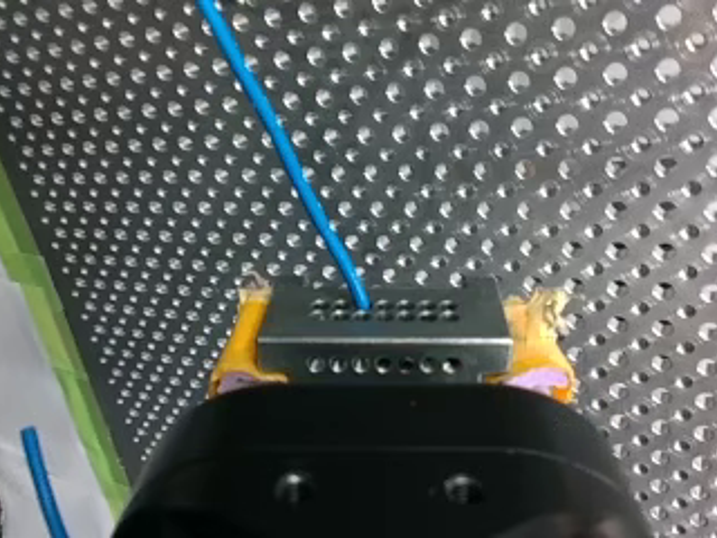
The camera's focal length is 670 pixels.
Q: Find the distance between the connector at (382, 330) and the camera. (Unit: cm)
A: Approx. 11.1 centimeters
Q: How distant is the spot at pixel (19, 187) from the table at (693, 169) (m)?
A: Approx. 0.441 meters
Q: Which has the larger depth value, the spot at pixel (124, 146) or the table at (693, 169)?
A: The spot at pixel (124, 146)
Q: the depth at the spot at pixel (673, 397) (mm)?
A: Approx. 327 millimeters
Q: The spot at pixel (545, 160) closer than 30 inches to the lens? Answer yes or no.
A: Yes
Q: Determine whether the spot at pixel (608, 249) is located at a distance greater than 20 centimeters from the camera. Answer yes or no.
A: Yes
